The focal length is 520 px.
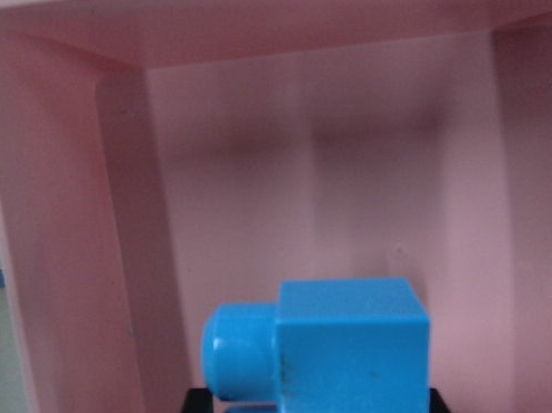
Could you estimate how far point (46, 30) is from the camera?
0.195 meters

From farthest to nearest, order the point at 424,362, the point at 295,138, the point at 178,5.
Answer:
the point at 295,138
the point at 178,5
the point at 424,362

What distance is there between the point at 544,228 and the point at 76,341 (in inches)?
9.58

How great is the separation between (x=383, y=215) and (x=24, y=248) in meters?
0.176

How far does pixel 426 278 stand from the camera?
283 millimetres

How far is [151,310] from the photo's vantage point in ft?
0.927

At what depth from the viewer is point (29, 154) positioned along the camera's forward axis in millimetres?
198

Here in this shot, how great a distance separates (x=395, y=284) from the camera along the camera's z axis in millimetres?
134

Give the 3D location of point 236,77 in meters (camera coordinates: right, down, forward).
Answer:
(-0.020, -0.067, 0.271)

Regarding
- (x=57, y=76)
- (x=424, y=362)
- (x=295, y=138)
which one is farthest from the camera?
(x=295, y=138)

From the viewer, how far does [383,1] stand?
0.690 ft

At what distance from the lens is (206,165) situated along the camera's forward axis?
0.275 m

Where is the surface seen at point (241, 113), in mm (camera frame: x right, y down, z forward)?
(-18, -49, 272)

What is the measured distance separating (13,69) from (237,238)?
13.3 centimetres

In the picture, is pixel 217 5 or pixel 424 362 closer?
pixel 424 362

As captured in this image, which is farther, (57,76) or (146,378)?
(146,378)

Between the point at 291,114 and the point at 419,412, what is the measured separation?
18.5cm

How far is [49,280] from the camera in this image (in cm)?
20.1

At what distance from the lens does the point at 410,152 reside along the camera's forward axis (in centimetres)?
27.6

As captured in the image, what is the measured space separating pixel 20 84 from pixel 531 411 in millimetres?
308

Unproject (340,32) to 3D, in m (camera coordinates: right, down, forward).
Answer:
(0.030, -0.081, 0.246)

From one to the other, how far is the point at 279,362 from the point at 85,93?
19.3cm

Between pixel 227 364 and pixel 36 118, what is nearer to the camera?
pixel 227 364
